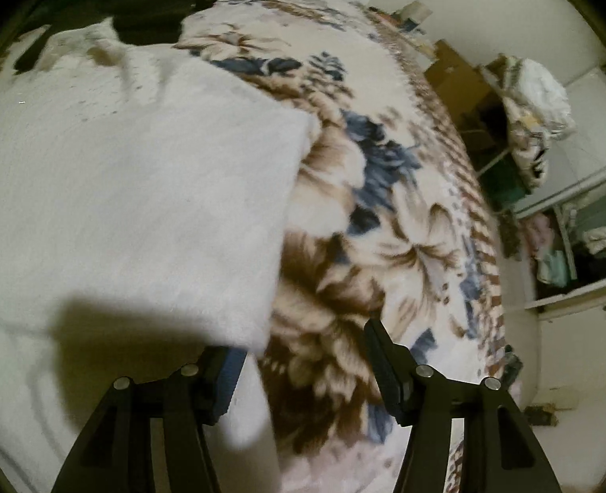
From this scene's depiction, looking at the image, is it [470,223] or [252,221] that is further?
[470,223]

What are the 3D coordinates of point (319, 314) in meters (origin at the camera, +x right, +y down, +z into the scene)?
(0.009, 0.039, 0.136)

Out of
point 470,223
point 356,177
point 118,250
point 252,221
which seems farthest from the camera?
point 470,223

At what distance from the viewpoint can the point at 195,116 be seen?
13.8 centimetres

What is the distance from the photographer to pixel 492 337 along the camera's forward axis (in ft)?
0.695

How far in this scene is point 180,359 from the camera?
0.100 meters

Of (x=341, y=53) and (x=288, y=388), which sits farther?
(x=341, y=53)

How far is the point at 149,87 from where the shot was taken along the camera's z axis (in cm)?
12.6

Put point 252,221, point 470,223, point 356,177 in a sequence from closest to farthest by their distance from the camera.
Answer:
point 252,221, point 356,177, point 470,223

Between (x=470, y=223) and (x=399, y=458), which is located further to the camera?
(x=470, y=223)

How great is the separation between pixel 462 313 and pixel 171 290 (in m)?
0.236

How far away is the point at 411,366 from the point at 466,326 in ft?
0.553

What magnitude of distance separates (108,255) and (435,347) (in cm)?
23.0

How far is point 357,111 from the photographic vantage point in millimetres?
223

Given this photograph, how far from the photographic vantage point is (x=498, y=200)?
4.709ft

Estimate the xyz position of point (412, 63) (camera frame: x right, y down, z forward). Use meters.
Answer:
(0.276, -0.472, 0.449)

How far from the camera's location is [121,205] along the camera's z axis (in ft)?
0.340

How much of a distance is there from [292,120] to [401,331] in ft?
0.581

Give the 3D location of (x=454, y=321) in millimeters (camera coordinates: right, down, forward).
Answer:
(138, 66, 184)

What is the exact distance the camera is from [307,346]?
0.418 ft

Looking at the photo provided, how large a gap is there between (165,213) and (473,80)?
1665 mm

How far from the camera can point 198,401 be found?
63 mm
